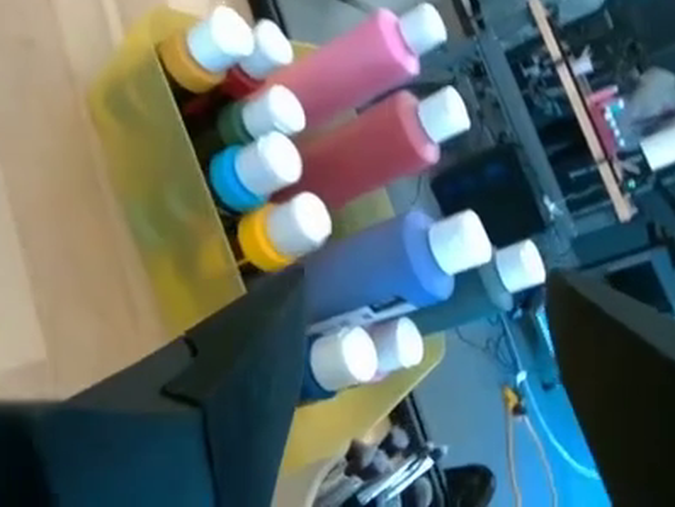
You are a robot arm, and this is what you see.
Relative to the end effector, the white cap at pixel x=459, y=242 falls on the right.
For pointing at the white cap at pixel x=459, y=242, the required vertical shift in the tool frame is down.
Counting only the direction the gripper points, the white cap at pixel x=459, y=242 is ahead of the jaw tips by 15.3 cm.
